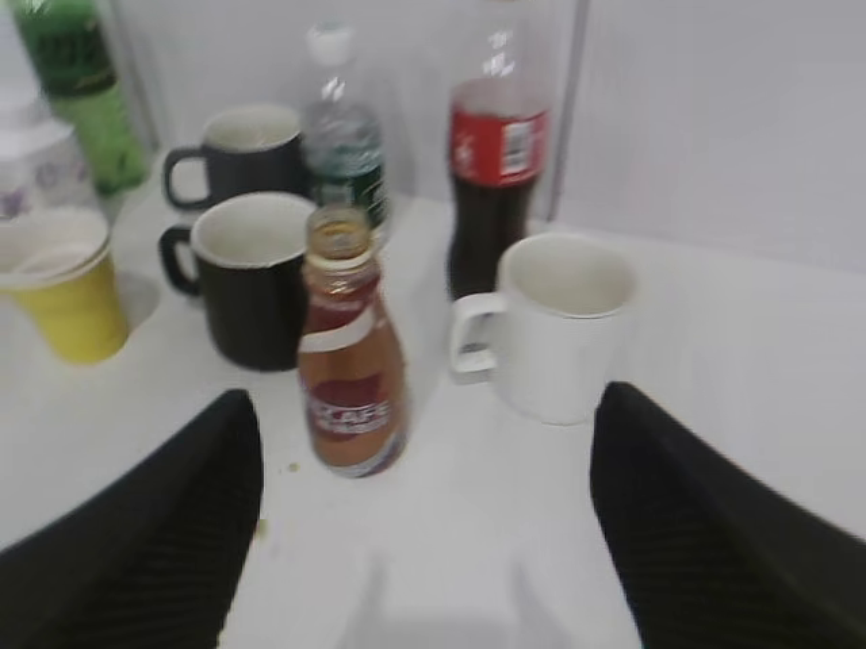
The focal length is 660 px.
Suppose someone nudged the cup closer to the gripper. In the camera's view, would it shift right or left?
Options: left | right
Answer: left
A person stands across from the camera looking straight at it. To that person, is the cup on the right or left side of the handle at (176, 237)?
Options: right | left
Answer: left
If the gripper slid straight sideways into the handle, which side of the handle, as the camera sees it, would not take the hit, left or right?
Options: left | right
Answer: left
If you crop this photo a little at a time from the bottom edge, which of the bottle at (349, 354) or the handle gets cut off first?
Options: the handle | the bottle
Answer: the bottle
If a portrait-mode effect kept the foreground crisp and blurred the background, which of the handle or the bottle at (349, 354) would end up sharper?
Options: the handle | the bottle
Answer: the bottle
